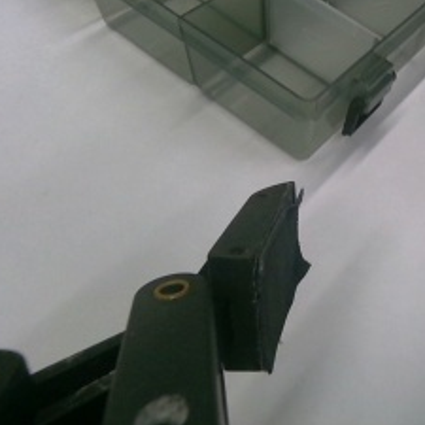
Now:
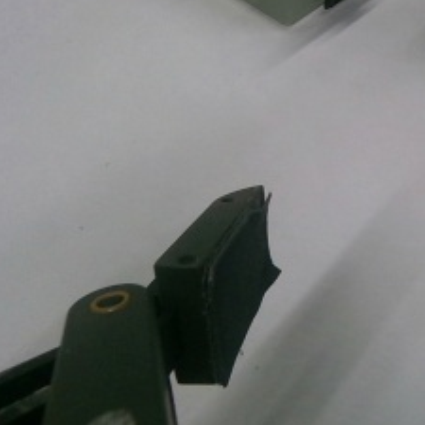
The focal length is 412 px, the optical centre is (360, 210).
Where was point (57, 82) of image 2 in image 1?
[33, 258]
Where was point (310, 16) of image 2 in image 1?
[326, 144]
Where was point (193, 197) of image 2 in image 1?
hidden
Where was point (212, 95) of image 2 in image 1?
hidden
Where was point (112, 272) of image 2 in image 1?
out of view
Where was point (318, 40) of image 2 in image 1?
[336, 174]
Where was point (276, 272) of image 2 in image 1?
on the gripper
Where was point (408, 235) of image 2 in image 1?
out of view
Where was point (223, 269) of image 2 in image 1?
on the gripper
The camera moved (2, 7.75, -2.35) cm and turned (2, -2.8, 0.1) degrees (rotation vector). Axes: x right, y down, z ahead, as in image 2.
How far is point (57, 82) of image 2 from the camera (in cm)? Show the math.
Same point in image 1: (33, 258)
Lens distortion: small
With the camera's turn undone = (33, 258) rotated by (-2, 2.8, -0.1) degrees = (63, 271)
Shift in y = 271 − 82 = 189 px
Pixels from centre = 271 − 210 = 61 px
Depth = (focal length × move down − pixels from centre × move ahead) / shift = (412 × 7.75 − 61 × (-2.35)) / 189 = (3193 − (-143.35)) / 189 = 3336.35 / 189 = 17.7 cm
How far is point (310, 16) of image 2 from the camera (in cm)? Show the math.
Same point in image 1: (326, 144)
Lens distortion: small
With the camera's turn undone = (326, 144) rotated by (-2, 2.8, -0.1) degrees = (346, 159)
Shift in y = 159 − 16 = 143 px
Pixels from centre = 159 − 210 = -51 px
Depth = (focal length × move down − pixels from centre × move ahead) / shift = (412 × 7.75 − (-51) × (-2.35)) / 143 = (3193 − 119.85) / 143 = 3073.15 / 143 = 21.5 cm
